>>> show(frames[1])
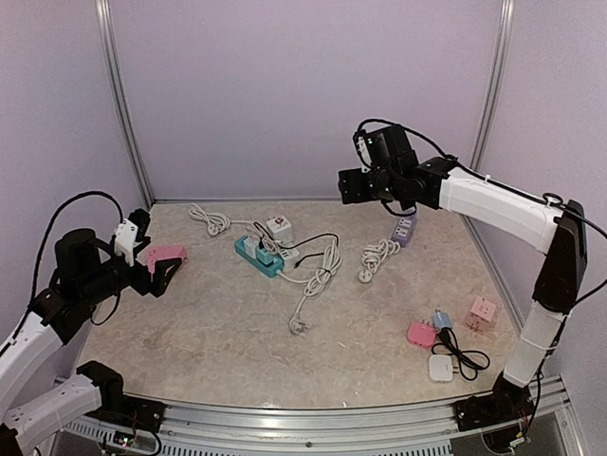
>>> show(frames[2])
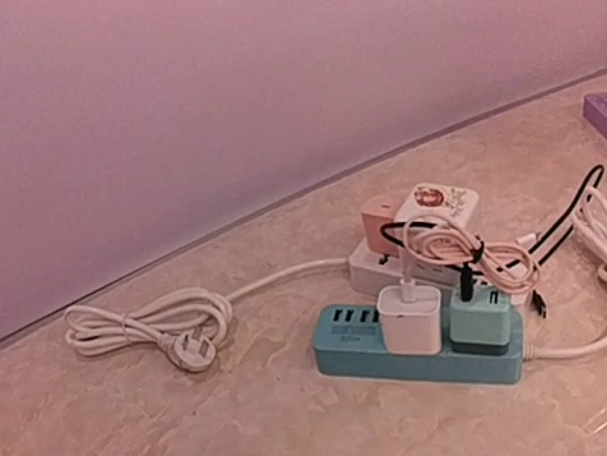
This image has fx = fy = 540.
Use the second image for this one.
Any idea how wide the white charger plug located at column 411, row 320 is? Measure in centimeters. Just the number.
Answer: 4.2
